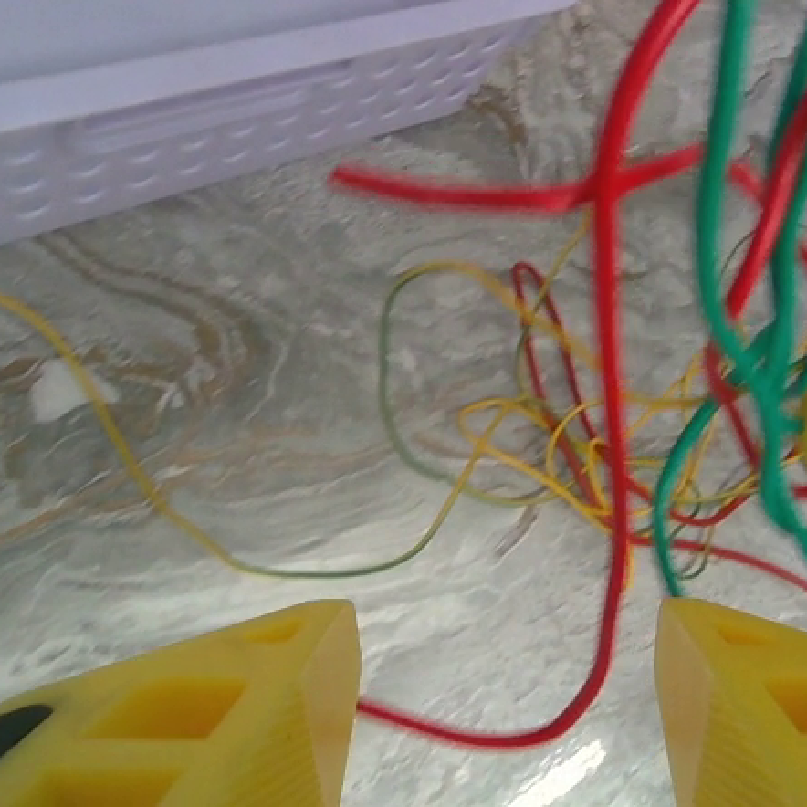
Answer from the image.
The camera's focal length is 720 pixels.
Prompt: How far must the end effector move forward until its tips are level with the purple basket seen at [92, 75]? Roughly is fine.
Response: 0.09 metres more.

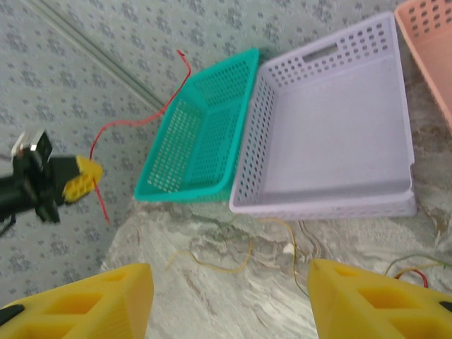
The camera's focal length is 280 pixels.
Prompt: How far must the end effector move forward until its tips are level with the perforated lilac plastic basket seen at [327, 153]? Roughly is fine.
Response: 0.37 metres more.

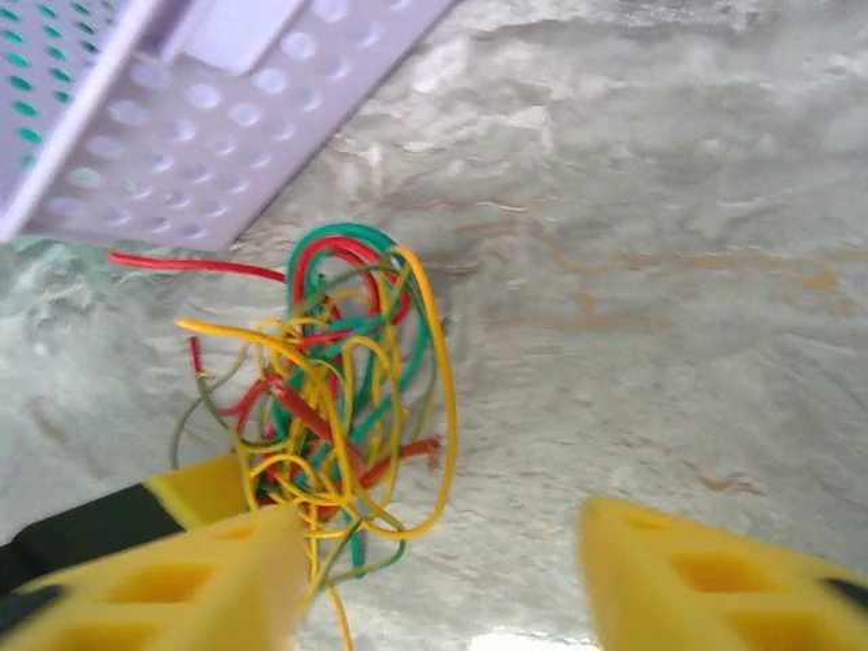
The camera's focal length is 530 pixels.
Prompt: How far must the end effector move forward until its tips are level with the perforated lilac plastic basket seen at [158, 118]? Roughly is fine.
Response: 0.10 metres more.

